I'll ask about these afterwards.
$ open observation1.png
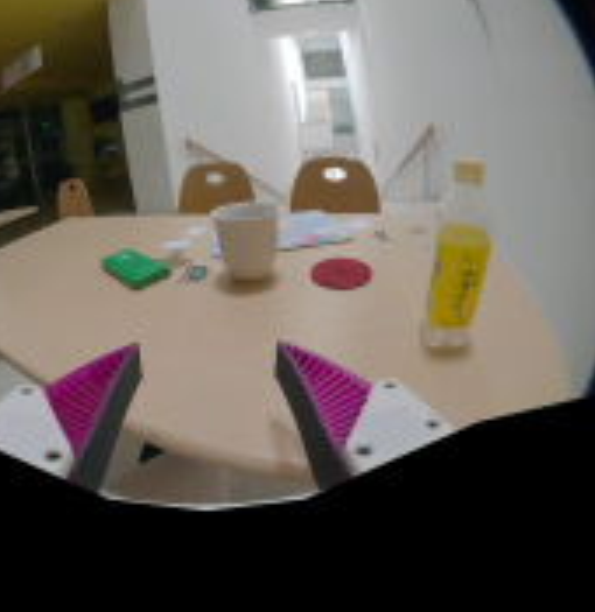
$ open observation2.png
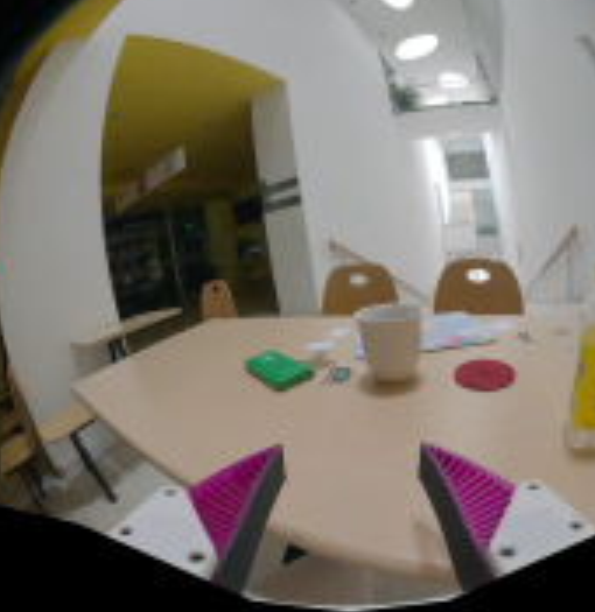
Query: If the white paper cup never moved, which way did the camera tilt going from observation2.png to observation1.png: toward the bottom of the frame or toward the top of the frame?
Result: toward the bottom of the frame
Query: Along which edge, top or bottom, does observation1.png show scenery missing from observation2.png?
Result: bottom
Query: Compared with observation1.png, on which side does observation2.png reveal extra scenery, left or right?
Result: left
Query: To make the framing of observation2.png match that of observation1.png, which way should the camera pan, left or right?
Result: right
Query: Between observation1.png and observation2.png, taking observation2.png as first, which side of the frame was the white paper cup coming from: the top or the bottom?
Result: the bottom
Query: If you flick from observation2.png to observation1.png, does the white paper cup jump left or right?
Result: left
